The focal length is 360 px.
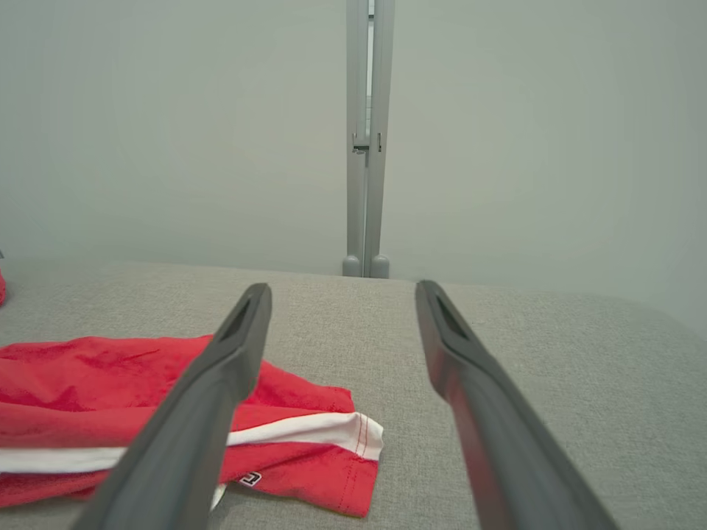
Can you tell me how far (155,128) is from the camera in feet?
2.183

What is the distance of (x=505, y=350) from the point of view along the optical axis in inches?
14.16

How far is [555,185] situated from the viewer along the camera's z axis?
0.661 metres

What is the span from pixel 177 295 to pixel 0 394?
7.97 inches

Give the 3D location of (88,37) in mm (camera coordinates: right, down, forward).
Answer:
(-470, -405, 594)

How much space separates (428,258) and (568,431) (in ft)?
1.614

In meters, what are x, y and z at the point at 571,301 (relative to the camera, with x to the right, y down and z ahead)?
(0.256, 0.043, 0.438)

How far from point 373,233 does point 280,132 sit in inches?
10.35

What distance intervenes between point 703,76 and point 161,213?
3.234ft

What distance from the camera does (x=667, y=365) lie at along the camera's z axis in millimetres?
353

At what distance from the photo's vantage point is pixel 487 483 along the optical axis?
0.064 metres

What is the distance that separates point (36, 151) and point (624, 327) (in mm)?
1052

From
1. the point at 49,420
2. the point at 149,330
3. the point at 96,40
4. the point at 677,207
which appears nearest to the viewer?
the point at 49,420

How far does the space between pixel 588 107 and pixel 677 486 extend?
0.556 m

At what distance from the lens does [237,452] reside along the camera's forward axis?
0.215m

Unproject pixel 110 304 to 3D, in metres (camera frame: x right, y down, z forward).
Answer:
(-0.277, 0.045, 0.394)

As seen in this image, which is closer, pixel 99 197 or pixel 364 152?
pixel 364 152

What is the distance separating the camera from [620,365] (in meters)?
0.351

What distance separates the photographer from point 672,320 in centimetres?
41.4

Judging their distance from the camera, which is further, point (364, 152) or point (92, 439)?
point (364, 152)

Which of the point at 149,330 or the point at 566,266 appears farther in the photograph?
the point at 566,266

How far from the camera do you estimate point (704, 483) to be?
0.828 feet

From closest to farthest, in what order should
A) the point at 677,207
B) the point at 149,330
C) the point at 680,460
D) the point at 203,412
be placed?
the point at 203,412
the point at 680,460
the point at 149,330
the point at 677,207
